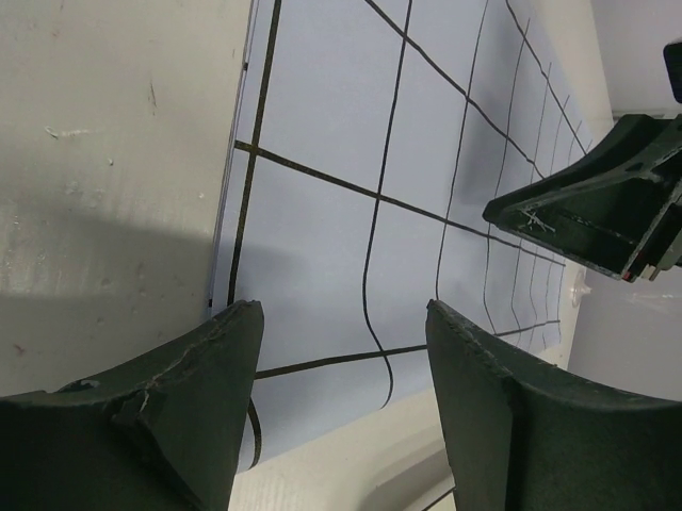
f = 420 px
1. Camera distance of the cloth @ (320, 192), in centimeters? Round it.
18
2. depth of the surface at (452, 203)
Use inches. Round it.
11
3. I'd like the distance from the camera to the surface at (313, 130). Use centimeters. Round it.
17
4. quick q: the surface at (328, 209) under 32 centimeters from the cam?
yes
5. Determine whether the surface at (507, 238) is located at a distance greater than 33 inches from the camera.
no
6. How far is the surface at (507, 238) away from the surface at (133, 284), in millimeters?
337
